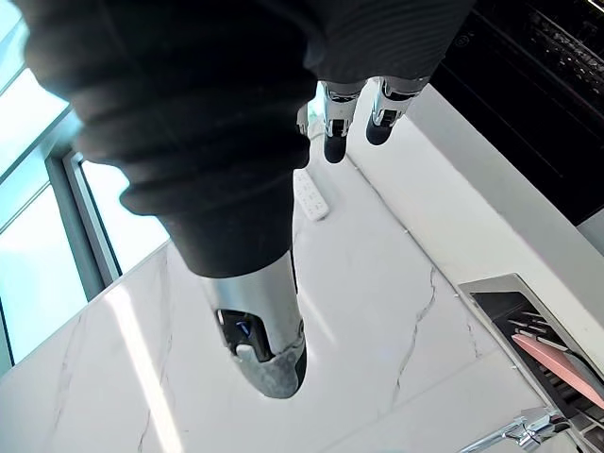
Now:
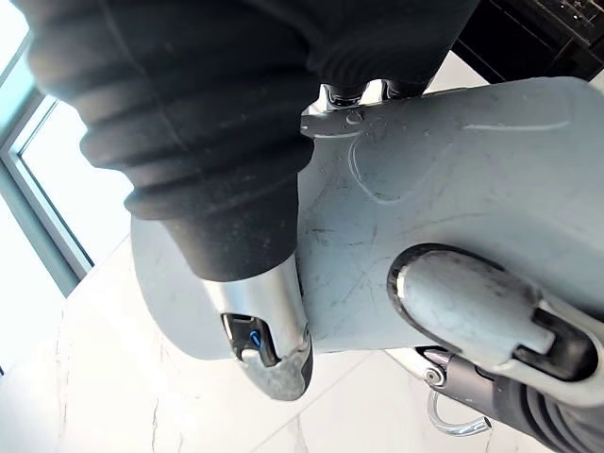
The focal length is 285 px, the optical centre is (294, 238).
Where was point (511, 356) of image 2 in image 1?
moved
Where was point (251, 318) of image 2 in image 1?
moved
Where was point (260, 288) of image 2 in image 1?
moved
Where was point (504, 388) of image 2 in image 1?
out of view
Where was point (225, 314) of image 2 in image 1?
on the gripper
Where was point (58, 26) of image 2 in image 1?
on the gripper
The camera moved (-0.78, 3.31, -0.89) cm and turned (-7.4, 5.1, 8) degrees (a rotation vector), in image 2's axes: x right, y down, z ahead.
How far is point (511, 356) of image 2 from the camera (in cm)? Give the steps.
Same point in image 1: it moved, so can't triangulate
Depth ≈ 5.7 cm
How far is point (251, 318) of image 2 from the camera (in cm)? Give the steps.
Same point in image 1: it moved, so can't triangulate
Depth ≈ 7.2 cm
